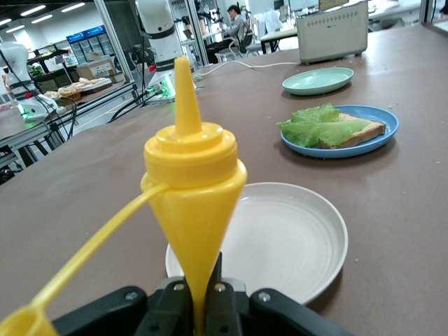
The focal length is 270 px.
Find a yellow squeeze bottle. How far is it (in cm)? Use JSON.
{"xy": [192, 154], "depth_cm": 10.1}
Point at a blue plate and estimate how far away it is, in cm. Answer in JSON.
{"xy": [374, 113], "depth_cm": 50.8}
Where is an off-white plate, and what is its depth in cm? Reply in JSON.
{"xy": [285, 244], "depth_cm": 30.0}
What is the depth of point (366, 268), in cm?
26.0
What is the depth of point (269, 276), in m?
0.269
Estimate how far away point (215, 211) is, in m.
0.107
